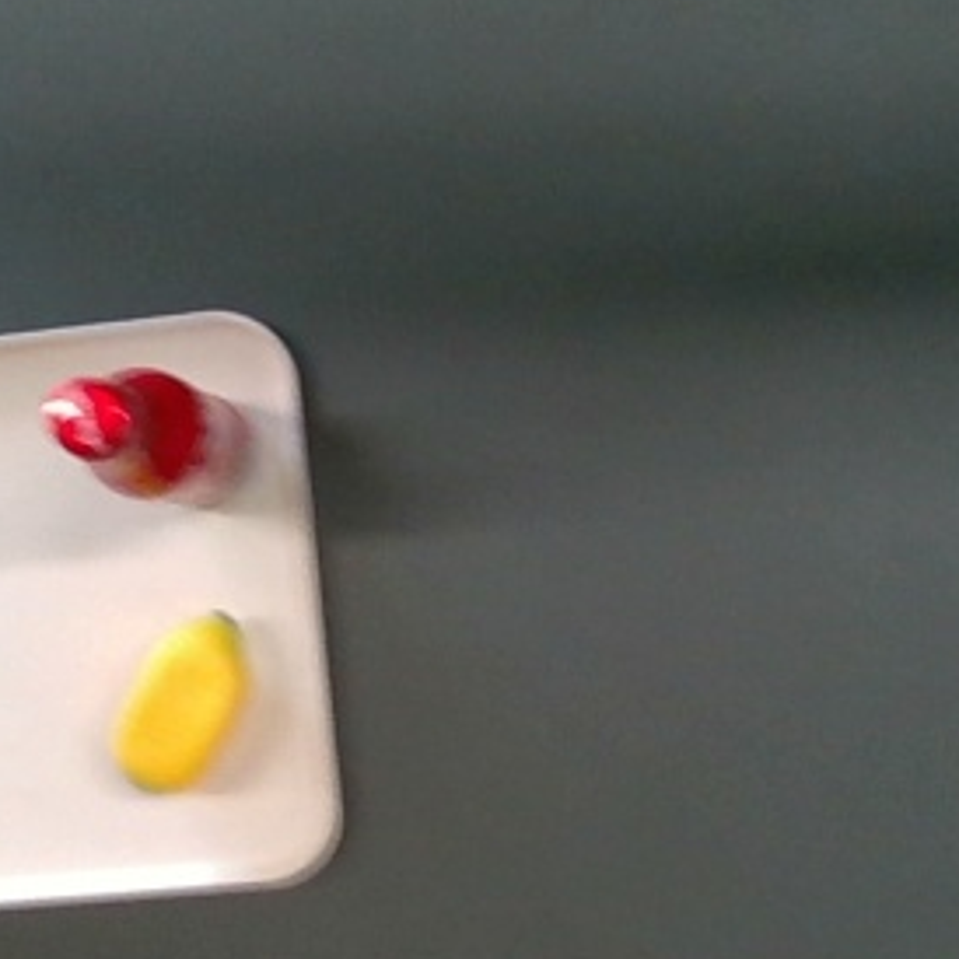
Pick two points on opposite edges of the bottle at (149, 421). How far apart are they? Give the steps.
Real size: about 5.4 cm
Endpoints: (116, 487), (173, 374)
Size in pixels = sqrt((173 - 116)^2 + (487 - 374)^2) = 127 px
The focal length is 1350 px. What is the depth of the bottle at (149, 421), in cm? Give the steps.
Distance from the camera = focal length * real size / size in pixels = 1350 * 5.4 / 127 = 57.4 cm
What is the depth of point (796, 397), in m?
0.619
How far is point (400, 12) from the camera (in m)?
0.627
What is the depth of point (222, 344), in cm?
62.9
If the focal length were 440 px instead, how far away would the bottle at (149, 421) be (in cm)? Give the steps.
Distance from the camera = focal length * real size / size in pixels = 440 * 5.4 / 127 = 18.7 cm
